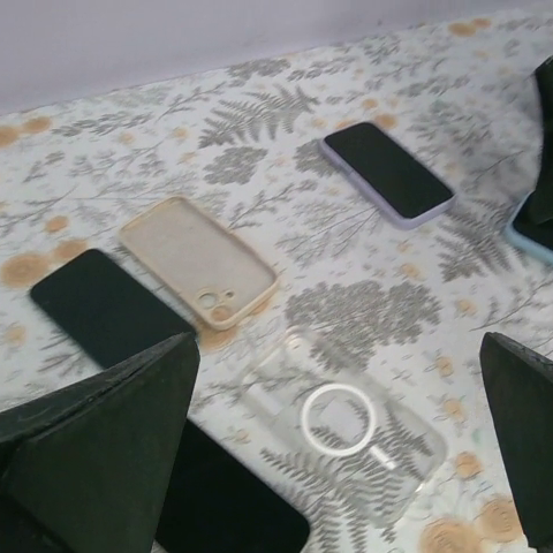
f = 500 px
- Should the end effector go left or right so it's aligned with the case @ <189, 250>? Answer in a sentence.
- Pretty sure it's left.
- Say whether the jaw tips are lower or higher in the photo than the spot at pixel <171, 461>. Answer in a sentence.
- In the photo, the jaw tips appear higher than the spot at pixel <171, 461>.
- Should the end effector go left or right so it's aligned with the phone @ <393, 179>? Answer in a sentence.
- Pretty sure it's right.
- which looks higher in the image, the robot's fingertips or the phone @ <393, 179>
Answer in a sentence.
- In the image, the phone @ <393, 179> appears higher than the robot's fingertips.
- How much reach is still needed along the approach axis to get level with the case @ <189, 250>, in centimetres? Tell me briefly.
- 23cm.
